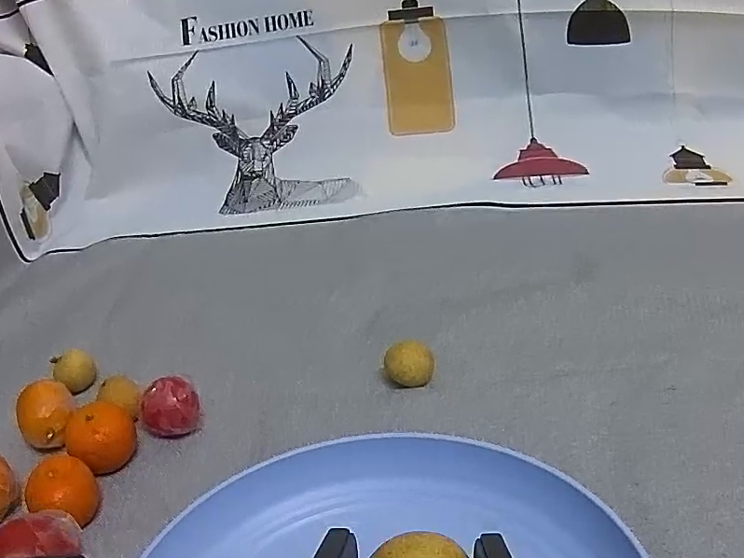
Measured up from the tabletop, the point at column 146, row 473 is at 0.000 m.
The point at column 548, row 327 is 0.000 m above the tabletop.
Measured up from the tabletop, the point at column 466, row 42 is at 0.101 m.
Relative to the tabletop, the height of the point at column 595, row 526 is 0.023 m.
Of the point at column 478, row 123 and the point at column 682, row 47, the point at column 478, row 123 is lower.
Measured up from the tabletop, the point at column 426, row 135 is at 0.021 m.
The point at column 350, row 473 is 0.019 m above the tabletop.
